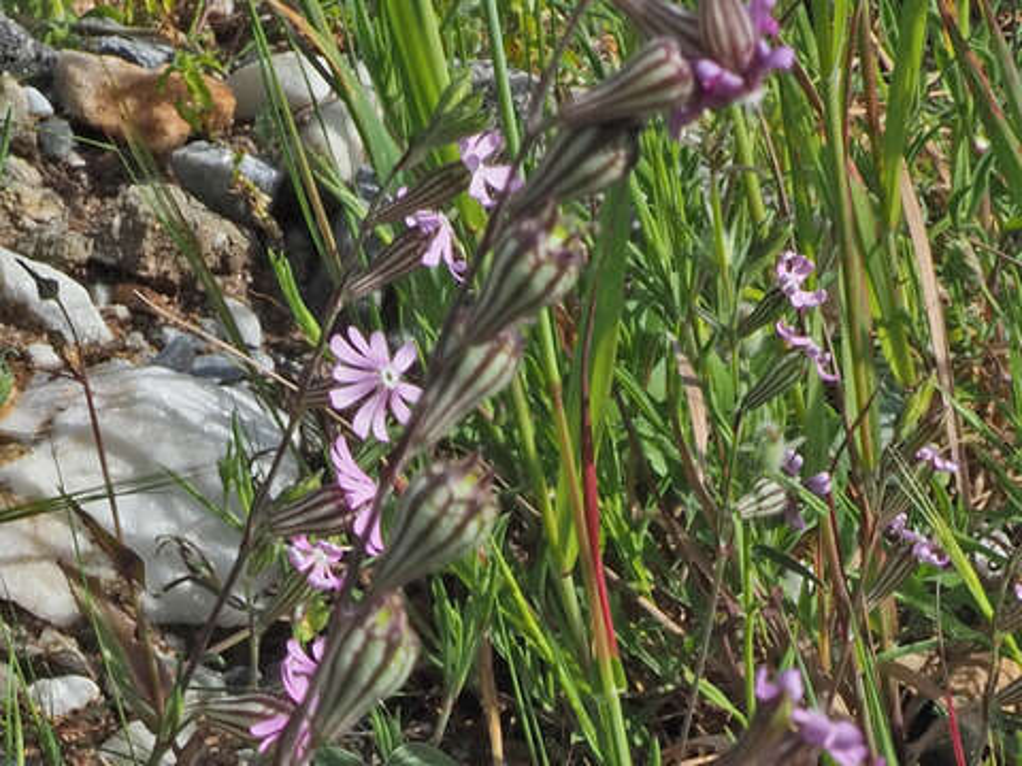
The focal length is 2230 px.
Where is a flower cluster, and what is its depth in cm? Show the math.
Pixel: (801, 303)
Edge pixels: (786, 252), (820, 379)
Size in the image = sqrt((820 - 786)^2 + (379 - 252)^2) = 131 px
Physical size ≈ 2.3 cm
Depth = focal length * physical size / size in the image = 2230 * 2.3 / 131 = 39.2 cm
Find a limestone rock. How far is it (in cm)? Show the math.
Pixel: (135, 101)
Edge pixels: (54, 79), (231, 122)
Size in the image = sqrt((231 - 54)^2 + (122 - 79)^2) = 182 px
Physical size ≈ 4.3 cm
Depth = focal length * physical size / size in the image = 2230 * 4.3 / 182 = 52.7 cm
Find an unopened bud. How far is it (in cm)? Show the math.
Pixel: (635, 88)
Edge pixels: (565, 124), (686, 62)
Size in the image = sqrt((686 - 565)^2 + (124 - 62)^2) = 136 px
Physical size ≈ 1.5 cm
Depth = focal length * physical size / size in the image = 2230 * 1.5 / 136 = 24.6 cm
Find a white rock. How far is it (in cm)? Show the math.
Pixel: (288, 77)
Edge pixels: (233, 90), (324, 79)
Size in the image = sqrt((324 - 233)^2 + (90 - 79)^2) = 92 px
Physical size ≈ 2.2 cm
Depth = focal length * physical size / size in the image = 2230 * 2.2 / 92 = 53.3 cm
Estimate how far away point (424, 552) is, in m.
0.251
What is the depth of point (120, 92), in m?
0.525
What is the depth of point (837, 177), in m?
0.371
